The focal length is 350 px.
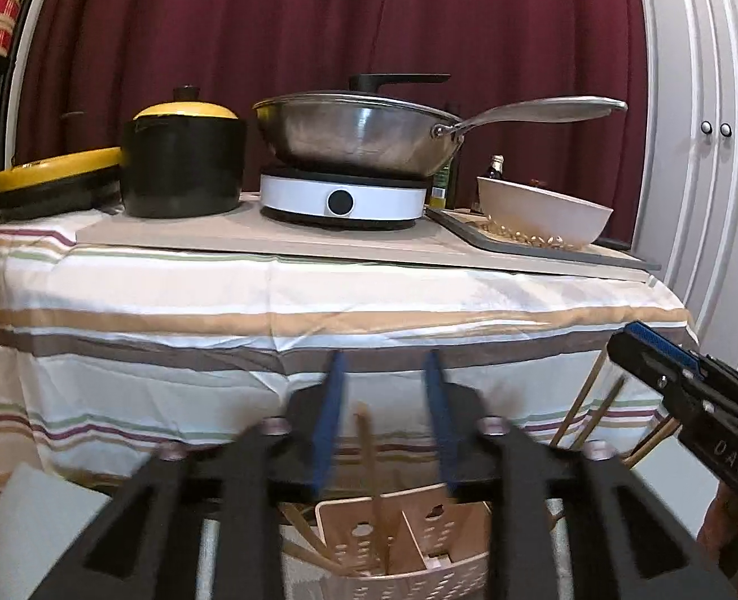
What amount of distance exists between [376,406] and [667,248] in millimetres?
950

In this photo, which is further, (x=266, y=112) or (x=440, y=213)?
(x=440, y=213)

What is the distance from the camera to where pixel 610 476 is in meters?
0.061

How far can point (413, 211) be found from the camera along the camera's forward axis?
18.33 inches

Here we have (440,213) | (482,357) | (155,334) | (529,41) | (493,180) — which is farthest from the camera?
(529,41)

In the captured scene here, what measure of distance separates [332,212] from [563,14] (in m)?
0.935

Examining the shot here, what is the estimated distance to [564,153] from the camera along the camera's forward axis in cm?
80.5

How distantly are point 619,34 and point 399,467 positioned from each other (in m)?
1.105

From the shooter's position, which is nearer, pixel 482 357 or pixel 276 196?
pixel 482 357

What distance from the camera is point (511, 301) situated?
37.3 cm

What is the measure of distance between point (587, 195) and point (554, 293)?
1.903 ft

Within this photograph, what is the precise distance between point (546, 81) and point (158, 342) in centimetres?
102.3

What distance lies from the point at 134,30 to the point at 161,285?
2.574 feet

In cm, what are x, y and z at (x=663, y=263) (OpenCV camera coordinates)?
(84.9, -8.9, 73.8)

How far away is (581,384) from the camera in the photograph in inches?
16.18

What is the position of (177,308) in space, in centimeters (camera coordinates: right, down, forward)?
(-19.2, 1.1, 31.1)

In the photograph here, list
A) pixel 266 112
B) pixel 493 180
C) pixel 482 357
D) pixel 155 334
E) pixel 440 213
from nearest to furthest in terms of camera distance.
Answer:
pixel 155 334, pixel 482 357, pixel 266 112, pixel 493 180, pixel 440 213

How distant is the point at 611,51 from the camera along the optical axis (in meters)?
0.564

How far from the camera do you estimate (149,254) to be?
345mm

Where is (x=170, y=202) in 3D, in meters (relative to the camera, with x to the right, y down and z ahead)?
(-0.288, -0.134, 0.431)

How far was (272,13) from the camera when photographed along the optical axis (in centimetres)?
59.3

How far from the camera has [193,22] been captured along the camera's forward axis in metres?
0.568
